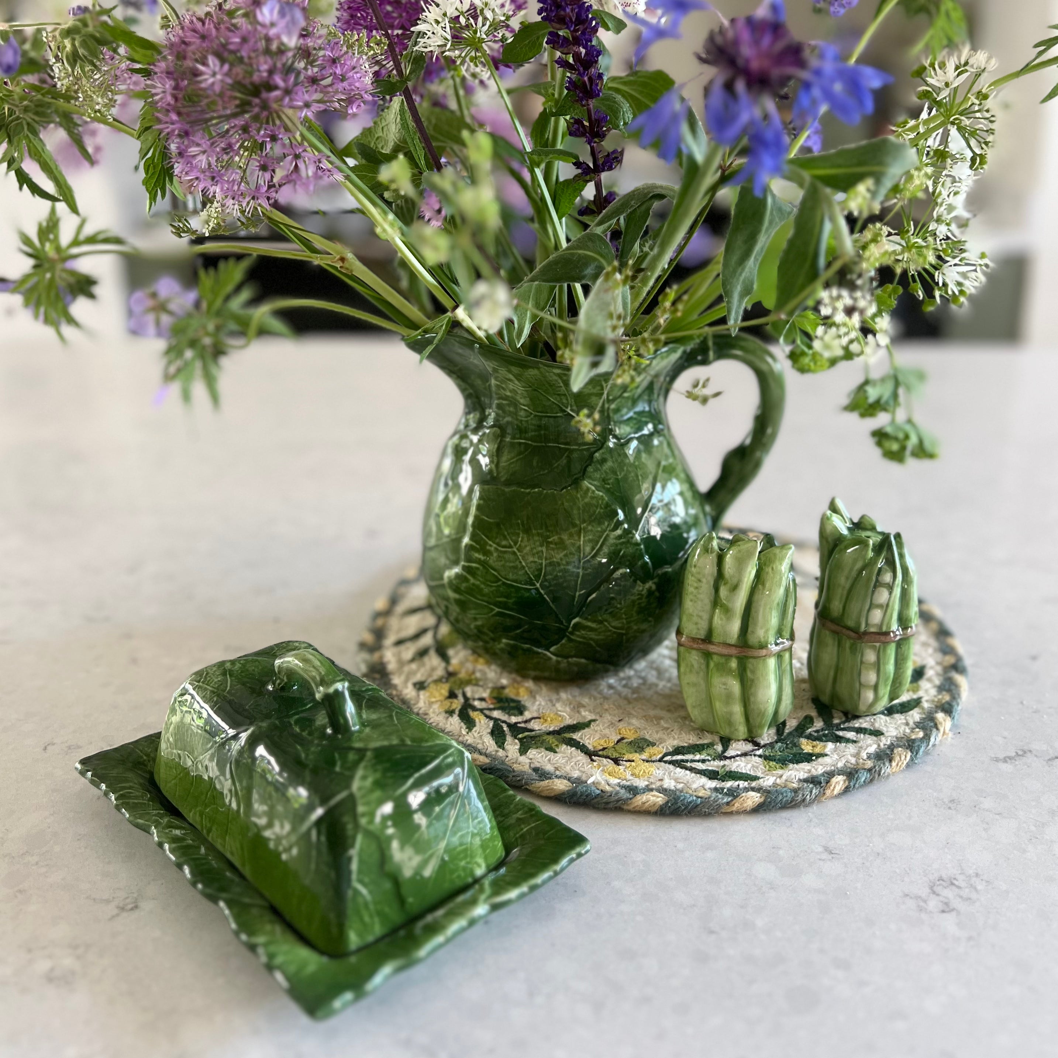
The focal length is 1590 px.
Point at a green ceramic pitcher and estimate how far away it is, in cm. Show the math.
Location: (575, 504)
Edges: (464, 640), (724, 335)
Span in the image = √((724 − 464)² + (640 − 335)²) = 401 px
Real span ≈ 17.7 cm
Depth = focal length × real span ÷ span in the image = 1590 × 17.7 ÷ 401 = 70.2 cm
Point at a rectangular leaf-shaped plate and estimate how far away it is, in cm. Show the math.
Location: (285, 945)
Edges: (77, 767), (547, 881)
Span in the image = √((547 − 77)² + (881 − 767)²) = 484 px
Real span ≈ 18.0 cm
Depth = focal length × real span ÷ span in the image = 1590 × 18.0 ÷ 484 = 59.1 cm
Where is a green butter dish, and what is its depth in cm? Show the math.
Location: (319, 854)
Edges: (90, 757), (521, 896)
Span in the image = √((521 − 90)² + (896 − 757)²) = 453 px
Real span ≈ 16.9 cm
Depth = focal length × real span ÷ span in the image = 1590 × 16.9 ÷ 453 = 59.3 cm
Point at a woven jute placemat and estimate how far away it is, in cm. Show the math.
Location: (654, 719)
Edges: (366, 676), (946, 735)
Span in the image = √((946 − 366)² + (735 − 676)²) = 583 px
Real span ≈ 25.8 cm
Depth = focal length × real span ÷ span in the image = 1590 × 25.8 ÷ 583 = 70.4 cm
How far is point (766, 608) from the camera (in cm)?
65.7
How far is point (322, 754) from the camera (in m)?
0.59
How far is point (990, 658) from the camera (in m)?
0.78
